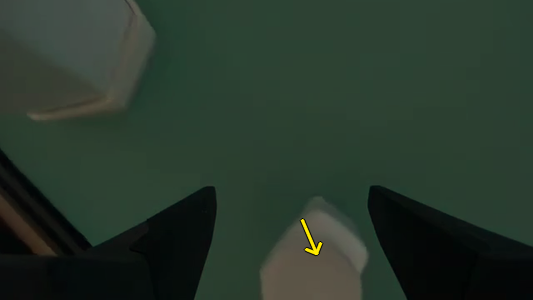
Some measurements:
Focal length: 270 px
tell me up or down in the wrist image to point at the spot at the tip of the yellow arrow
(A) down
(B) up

A

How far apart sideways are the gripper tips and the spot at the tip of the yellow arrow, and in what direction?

1.0 centimeters to the right

